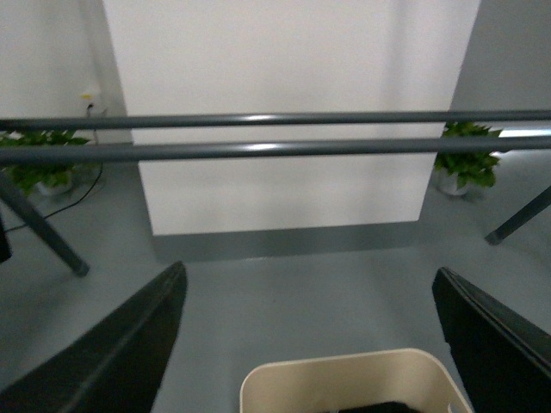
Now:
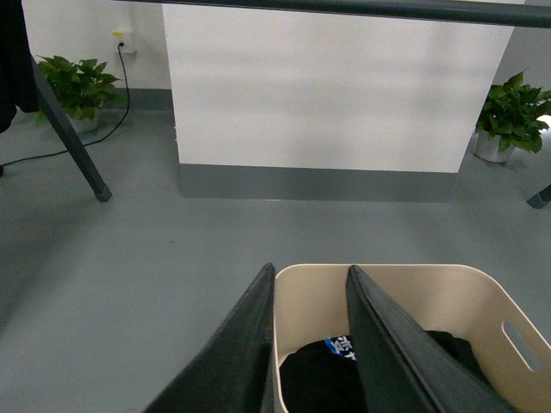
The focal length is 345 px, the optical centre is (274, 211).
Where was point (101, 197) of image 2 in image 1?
[79, 273]
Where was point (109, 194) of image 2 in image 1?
[87, 269]
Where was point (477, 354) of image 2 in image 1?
out of view
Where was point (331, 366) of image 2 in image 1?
out of view
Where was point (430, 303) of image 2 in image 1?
[388, 381]
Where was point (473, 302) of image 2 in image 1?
[425, 380]
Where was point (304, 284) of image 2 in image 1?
[272, 381]
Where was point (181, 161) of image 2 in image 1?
[155, 233]
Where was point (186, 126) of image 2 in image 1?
[158, 202]
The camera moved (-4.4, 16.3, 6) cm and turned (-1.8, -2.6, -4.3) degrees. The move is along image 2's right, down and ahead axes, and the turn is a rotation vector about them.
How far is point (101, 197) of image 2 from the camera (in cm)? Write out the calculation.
In image 1: (79, 273)
Lens distortion: small
With the camera's turn undone = (79, 273) rotated by (1.8, 2.6, 4.3) degrees = (96, 247)
Shift in y = 247 − 197 = 50 px
Pixels from centre = 247 − 211 = 36 px
Depth = (focal length × move down − pixels from centre × move ahead) ÷ shift = (345 × 16.3 − 36 × 6) ÷ 50 = (5623.5 − 216) ÷ 50 = 5407.5 ÷ 50 = 108.2 cm
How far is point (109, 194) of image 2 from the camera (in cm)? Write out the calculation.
In image 1: (87, 269)
Lens distortion: small
With the camera's turn undone = (87, 269) rotated by (1.8, 2.6, 4.3) degrees = (104, 244)
Shift in y = 244 − 194 = 50 px
Pixels from centre = 244 − 211 = 33 px
Depth = (focal length × move down − pixels from centre × move ahead) ÷ shift = (345 × 16.3 − 33 × 6) ÷ 50 = (5623.5 − 198) ÷ 50 = 5425.5 ÷ 50 = 108.5 cm
